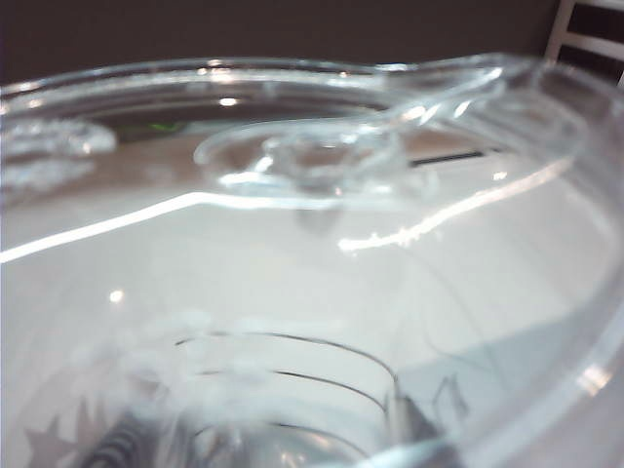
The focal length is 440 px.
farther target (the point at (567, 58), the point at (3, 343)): the point at (567, 58)
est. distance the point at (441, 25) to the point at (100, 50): 37.2 cm
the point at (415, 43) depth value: 52.7 cm
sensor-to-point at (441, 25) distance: 52.6 cm
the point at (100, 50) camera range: 41.1 cm
